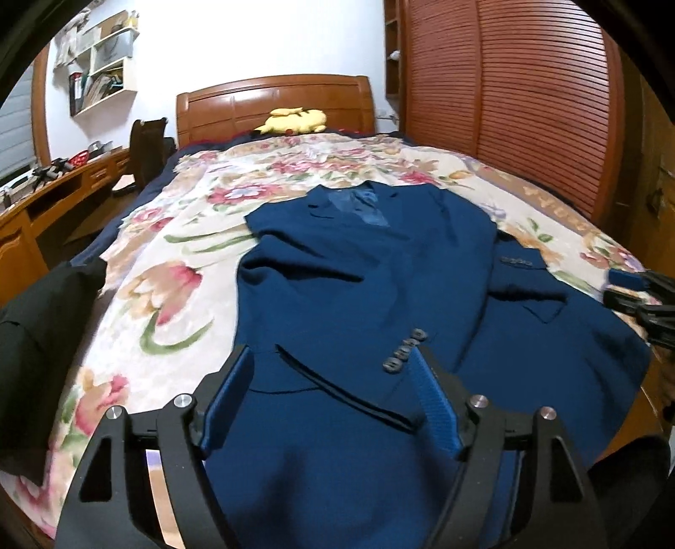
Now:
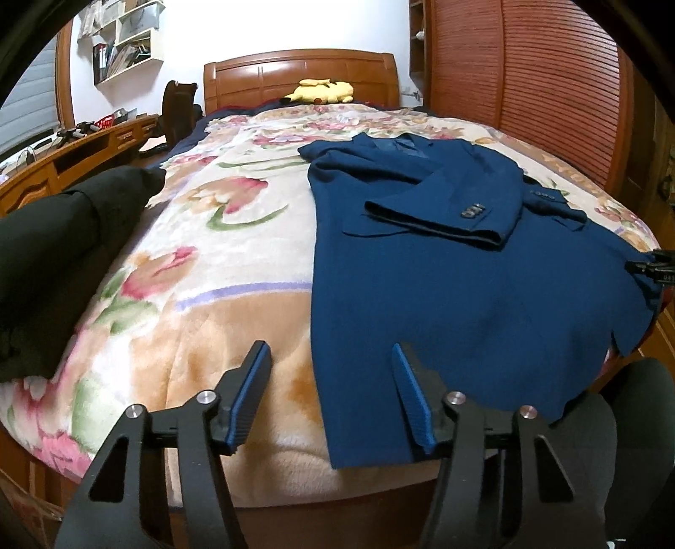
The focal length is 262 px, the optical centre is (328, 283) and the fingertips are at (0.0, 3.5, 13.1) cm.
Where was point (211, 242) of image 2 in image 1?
[139, 374]
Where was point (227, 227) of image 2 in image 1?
[155, 350]
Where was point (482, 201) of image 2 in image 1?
[429, 317]
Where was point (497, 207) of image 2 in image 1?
[446, 325]
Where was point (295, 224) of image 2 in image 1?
[213, 355]
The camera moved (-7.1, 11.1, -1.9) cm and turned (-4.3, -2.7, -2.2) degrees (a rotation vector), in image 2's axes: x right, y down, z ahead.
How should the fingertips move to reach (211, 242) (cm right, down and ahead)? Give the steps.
Match in image 1: (139, 374)
Lens distortion: too large to triangulate
Depth ≈ 24.0 cm
Right of the camera ≈ -11.7 cm
Down from the camera ≈ -4.1 cm
Offset = (right, down, depth) - fingertips = (-11.7, -4.1, 24.0) - (0.0, 3.5, 13.1) = (-11.7, -7.6, 10.9) cm
Would the fingertips close on that exact spot? no
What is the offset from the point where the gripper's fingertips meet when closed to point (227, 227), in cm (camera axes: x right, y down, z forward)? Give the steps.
Match in image 1: (155, 350)
Lens distortion: too large to triangulate
Depth ≈ 26.8 cm
Right of the camera ≈ -11.2 cm
Down from the camera ≈ -6.2 cm
Offset = (right, down, depth) - fingertips = (-11.2, -6.2, 26.8) - (0.0, 3.5, 13.1) = (-11.2, -9.7, 13.7) cm
Would the fingertips close on that exact spot? no
